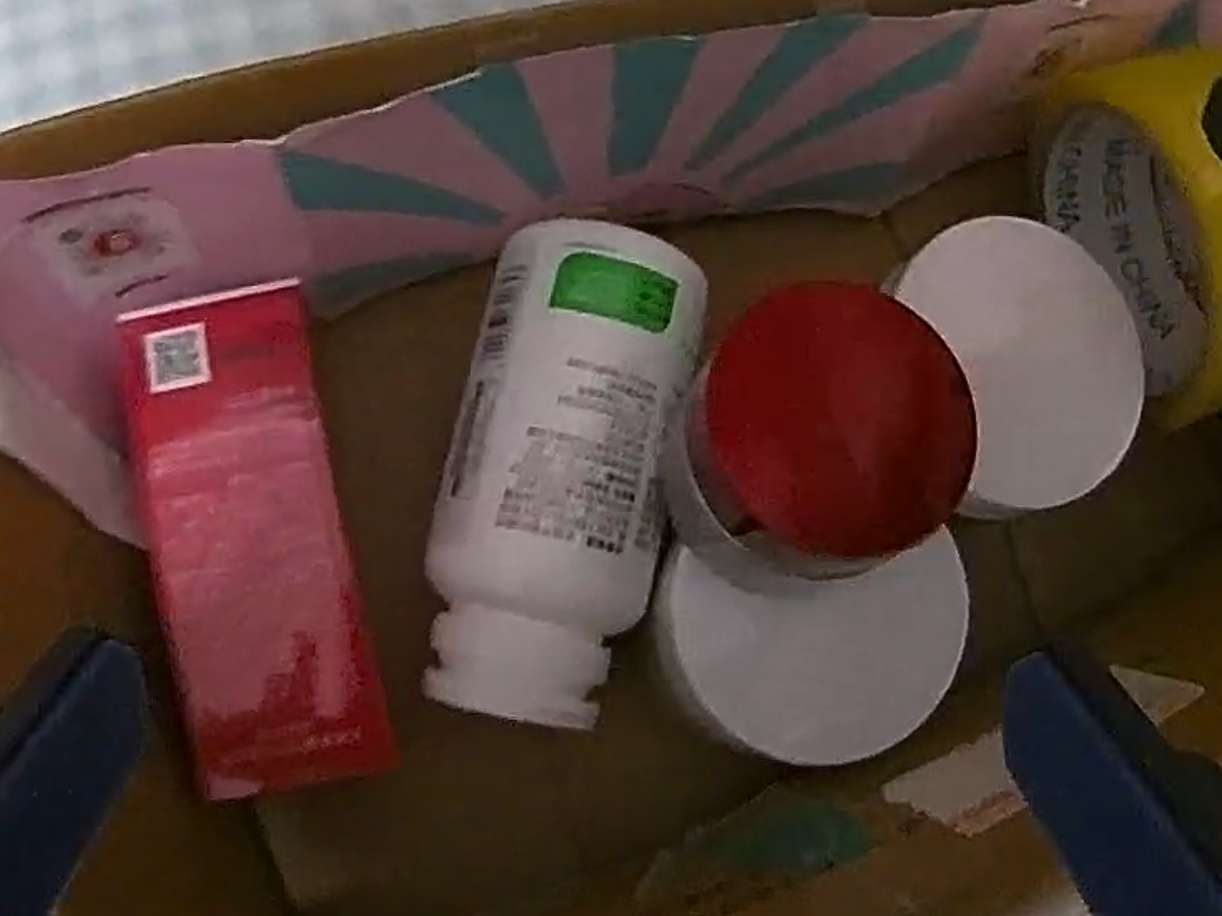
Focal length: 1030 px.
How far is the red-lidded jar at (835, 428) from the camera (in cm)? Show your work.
Physical size ≈ 5.0 cm
Edge pixels: (835, 280), (835, 561)
Size in the image = 561 − 280 = 281 px
Depth = focal length × physical size ÷ size in the image = 1030 × 5.0 ÷ 281 = 18.3 cm
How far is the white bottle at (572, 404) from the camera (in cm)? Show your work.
Physical size ≈ 10.3 cm
Edge pixels: (509, 719), (609, 222)
Size in the image = √((609 − 509)² + (719 − 222)²) = 507 px
Depth = focal length × physical size ÷ size in the image = 1030 × 10.3 ÷ 507 = 20.9 cm
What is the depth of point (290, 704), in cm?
18.0
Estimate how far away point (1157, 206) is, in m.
0.217
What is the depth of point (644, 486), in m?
0.202
